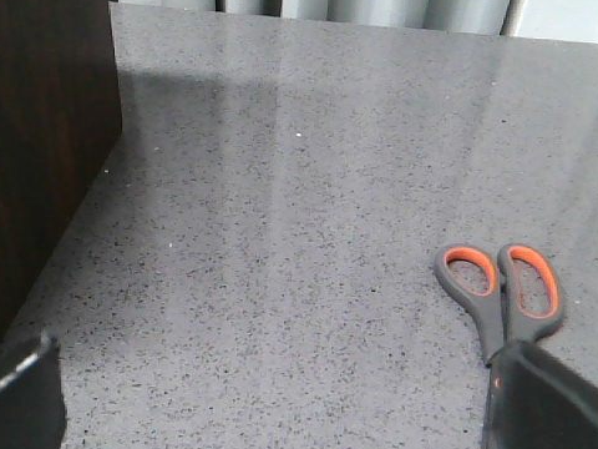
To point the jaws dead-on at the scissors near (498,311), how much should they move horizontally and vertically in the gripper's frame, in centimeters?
Right by 12.4 centimeters and down by 10.7 centimeters
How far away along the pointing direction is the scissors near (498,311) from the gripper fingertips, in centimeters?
21.3 centimeters
